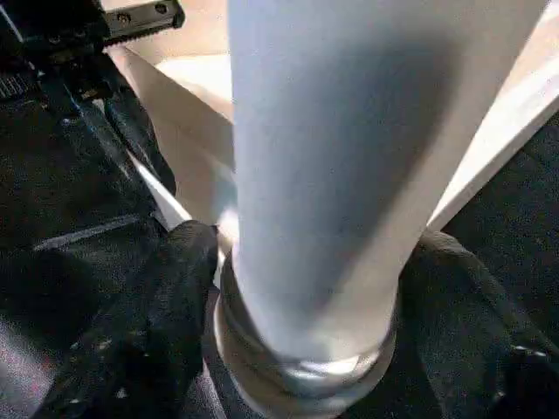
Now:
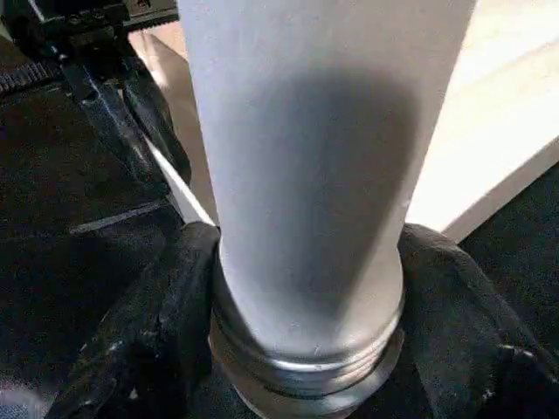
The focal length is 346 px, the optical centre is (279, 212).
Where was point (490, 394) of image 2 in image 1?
on the gripper
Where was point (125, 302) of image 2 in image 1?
on the gripper
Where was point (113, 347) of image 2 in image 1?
on the gripper
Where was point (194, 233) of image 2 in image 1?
on the gripper
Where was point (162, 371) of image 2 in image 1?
on the gripper
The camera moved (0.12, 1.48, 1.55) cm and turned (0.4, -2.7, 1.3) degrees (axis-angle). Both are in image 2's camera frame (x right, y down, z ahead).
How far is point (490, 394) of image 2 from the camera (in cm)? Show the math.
Same point in image 1: it moves with the camera, so can't triangulate
Depth ~ 6.0 cm
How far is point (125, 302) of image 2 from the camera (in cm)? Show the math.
Same point in image 1: it moves with the camera, so can't triangulate
Depth ~ 6.3 cm
